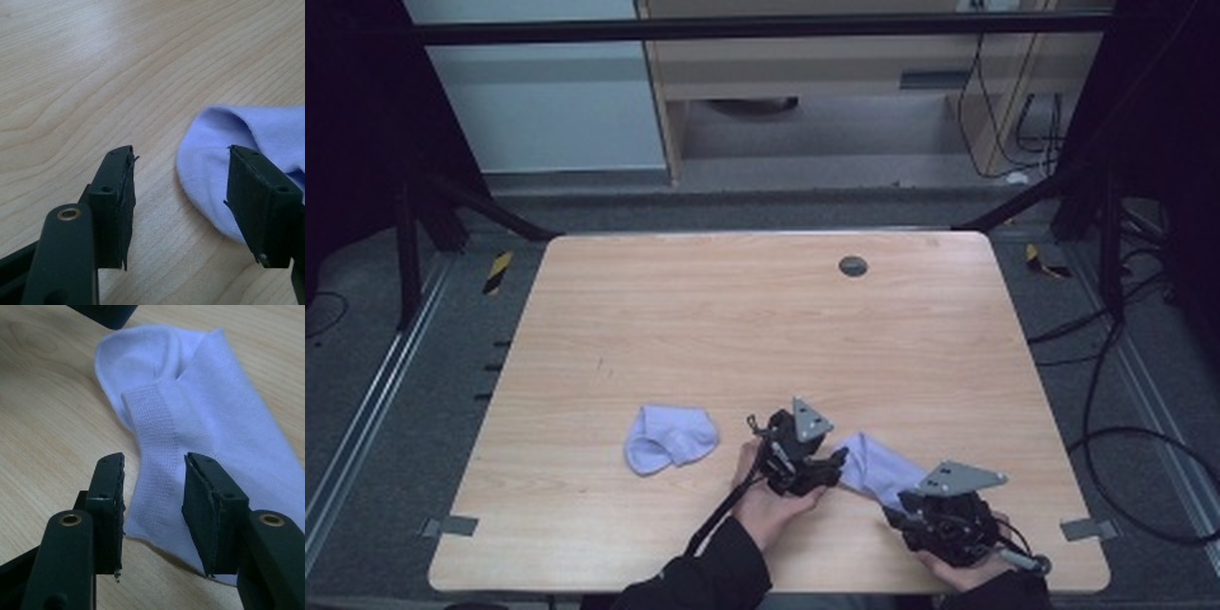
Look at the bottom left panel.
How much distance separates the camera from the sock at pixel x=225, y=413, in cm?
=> 13.5 centimeters
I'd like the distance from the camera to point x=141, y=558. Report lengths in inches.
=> 4.6 inches
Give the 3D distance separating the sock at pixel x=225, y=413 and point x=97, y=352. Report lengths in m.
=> 0.077 meters
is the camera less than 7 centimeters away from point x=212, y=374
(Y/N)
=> N
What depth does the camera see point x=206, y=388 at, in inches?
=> 5.6 inches
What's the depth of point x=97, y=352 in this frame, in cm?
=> 15.1 centimeters
